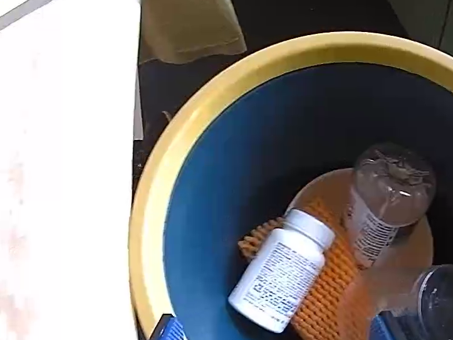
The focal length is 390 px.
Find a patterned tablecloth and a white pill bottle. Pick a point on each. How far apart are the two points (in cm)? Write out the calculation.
Patterned tablecloth: at (12, 192), depth ≈ 16.9 cm
White pill bottle: at (281, 270), depth ≈ 26.1 cm
Gap in the image plane ≈ 15.0 cm
Depth gap = 26.1 - 16.9 = 9.2 cm
Total distance = √(gap in the image plane² + depth gap²) = √(15.0² + 9.2²) = 17.6 cm
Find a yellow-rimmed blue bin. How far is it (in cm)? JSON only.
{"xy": [175, 167], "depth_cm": 21.0}
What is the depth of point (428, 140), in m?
0.232
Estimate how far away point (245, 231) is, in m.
0.313
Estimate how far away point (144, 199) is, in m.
0.201
